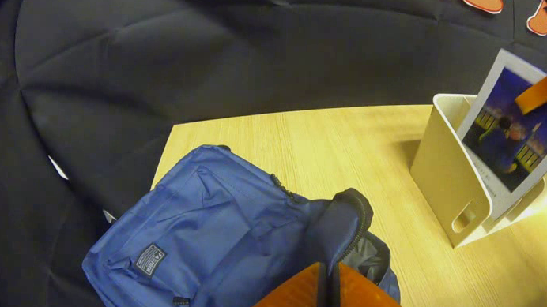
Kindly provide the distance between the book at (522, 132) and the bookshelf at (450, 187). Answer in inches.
about 6.5 inches
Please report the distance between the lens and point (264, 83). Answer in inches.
about 23.2 inches
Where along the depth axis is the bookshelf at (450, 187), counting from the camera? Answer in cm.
about 33.8 centimeters
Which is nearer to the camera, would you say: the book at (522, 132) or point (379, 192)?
the book at (522, 132)
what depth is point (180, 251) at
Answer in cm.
about 28.4 centimeters
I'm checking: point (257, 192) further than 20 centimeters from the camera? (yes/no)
yes
